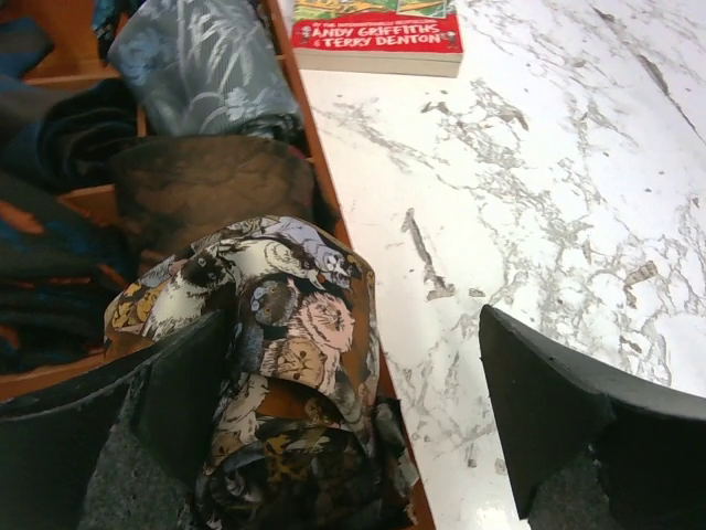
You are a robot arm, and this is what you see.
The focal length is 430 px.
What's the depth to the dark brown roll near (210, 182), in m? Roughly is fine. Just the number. 0.15
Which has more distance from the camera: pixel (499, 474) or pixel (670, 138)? pixel (670, 138)
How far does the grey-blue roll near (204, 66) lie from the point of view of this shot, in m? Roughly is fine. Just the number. 0.18
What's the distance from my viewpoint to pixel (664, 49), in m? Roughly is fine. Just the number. 0.38
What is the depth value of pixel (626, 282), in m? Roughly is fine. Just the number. 0.25
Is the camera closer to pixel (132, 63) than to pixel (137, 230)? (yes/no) no
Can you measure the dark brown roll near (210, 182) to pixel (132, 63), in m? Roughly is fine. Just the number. 0.10
